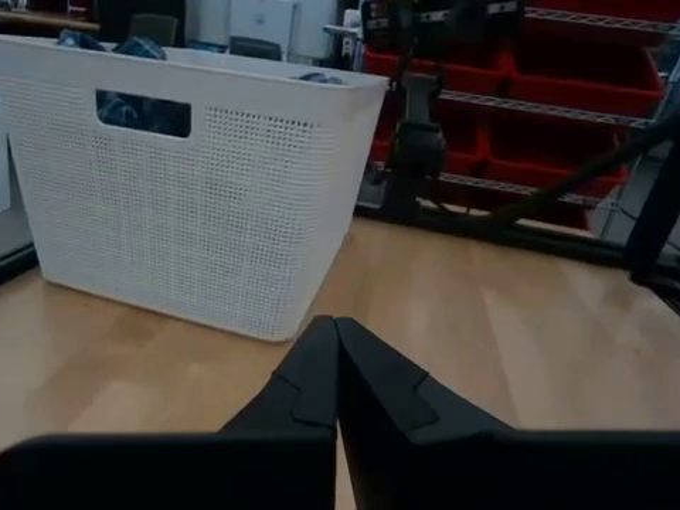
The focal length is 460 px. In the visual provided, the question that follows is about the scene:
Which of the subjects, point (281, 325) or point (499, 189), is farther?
point (499, 189)

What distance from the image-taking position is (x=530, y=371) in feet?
1.41

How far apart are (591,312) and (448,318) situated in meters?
0.20

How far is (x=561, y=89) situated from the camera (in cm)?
172.8

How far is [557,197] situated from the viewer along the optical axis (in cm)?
70.9

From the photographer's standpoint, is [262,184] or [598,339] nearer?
[262,184]

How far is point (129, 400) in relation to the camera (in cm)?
30.8

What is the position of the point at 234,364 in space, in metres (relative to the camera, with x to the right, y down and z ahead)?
(-0.086, 0.089, 0.364)

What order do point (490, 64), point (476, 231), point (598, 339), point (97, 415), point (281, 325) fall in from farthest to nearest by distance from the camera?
point (490, 64), point (476, 231), point (598, 339), point (281, 325), point (97, 415)

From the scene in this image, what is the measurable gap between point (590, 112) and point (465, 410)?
6.569 ft

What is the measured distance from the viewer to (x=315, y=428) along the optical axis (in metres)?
0.06

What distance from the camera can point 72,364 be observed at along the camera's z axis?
32.8 cm

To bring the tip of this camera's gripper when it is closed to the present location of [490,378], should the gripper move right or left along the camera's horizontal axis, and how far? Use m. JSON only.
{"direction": "right", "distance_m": 0.130}

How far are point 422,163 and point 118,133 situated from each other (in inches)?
19.07

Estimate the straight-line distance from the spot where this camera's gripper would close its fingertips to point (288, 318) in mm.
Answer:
281

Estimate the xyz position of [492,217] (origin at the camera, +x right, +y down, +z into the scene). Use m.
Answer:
(0.236, -0.059, 0.743)

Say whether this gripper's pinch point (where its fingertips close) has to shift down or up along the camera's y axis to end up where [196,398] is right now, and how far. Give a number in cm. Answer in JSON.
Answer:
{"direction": "down", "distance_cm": 8.4}

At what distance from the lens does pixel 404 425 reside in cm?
6.1

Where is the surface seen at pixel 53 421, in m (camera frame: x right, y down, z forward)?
(-0.186, 0.108, 0.279)

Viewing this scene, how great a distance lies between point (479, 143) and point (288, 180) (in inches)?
69.15

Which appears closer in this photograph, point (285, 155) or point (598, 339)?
point (285, 155)

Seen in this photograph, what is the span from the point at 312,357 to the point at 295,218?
261 mm

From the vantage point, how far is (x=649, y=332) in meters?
0.55

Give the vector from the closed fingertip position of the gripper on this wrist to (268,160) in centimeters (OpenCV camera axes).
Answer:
(-5.0, -8.5, 20.3)

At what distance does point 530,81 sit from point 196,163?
1.69 meters

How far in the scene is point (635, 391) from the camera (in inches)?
17.03

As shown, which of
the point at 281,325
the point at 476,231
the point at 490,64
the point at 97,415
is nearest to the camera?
the point at 97,415
